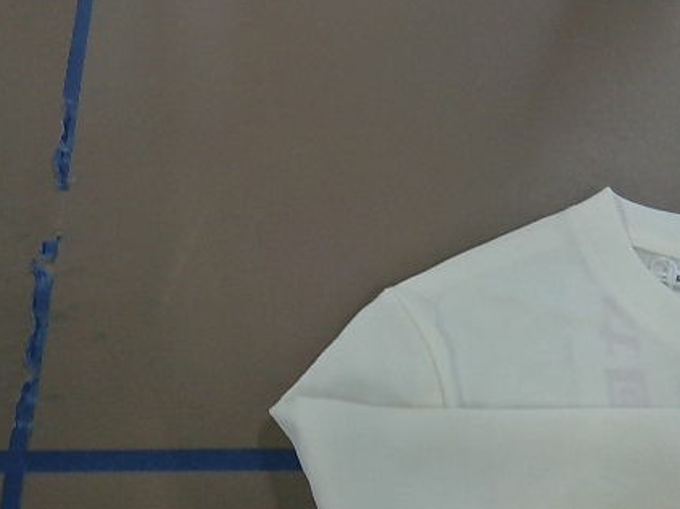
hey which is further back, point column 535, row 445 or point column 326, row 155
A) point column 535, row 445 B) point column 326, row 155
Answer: B
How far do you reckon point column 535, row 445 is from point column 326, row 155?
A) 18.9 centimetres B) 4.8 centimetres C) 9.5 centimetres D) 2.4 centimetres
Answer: A
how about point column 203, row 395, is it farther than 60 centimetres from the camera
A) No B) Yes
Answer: A
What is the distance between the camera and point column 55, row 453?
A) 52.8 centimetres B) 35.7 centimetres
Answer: B
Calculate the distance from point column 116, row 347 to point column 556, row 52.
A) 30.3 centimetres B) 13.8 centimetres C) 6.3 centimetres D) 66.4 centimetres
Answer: A
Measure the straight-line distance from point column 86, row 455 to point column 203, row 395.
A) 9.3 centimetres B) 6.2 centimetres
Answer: B
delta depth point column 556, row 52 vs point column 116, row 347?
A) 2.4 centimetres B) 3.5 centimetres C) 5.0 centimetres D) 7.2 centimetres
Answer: D
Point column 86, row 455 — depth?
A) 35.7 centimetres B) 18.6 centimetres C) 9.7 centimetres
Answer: A
